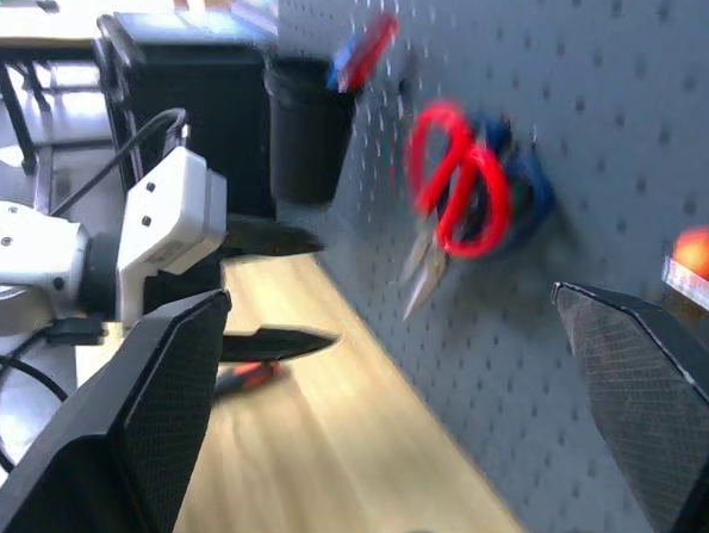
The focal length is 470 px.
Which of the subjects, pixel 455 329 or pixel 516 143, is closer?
pixel 516 143

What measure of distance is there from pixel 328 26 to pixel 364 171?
0.500ft

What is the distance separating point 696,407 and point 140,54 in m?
0.836

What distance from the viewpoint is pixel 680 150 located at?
8.02 inches

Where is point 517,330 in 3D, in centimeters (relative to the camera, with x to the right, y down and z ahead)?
(10.9, 4.3, 31.3)

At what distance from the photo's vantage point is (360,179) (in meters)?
0.470

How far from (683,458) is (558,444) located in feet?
0.875

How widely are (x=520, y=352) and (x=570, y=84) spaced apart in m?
0.170

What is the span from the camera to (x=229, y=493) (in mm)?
361

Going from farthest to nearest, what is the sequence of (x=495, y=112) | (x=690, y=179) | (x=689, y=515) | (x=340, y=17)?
(x=340, y=17)
(x=495, y=112)
(x=690, y=179)
(x=689, y=515)

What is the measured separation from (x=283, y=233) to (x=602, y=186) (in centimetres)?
18.2

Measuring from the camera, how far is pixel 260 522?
1.127 ft

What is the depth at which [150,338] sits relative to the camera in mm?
76

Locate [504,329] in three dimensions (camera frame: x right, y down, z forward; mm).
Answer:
(104, 44, 324)

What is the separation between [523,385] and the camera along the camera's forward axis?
0.320 metres

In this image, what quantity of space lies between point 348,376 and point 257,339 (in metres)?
0.224

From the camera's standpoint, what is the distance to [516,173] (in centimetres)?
26.3

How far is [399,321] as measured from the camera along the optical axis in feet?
1.505

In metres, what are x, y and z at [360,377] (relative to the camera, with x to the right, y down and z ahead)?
(0.006, 0.110, 0.468)

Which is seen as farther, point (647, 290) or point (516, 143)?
point (516, 143)

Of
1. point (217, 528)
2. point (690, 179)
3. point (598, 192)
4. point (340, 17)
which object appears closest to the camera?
point (690, 179)

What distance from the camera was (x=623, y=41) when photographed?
0.214 meters

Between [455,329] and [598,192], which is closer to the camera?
[598,192]
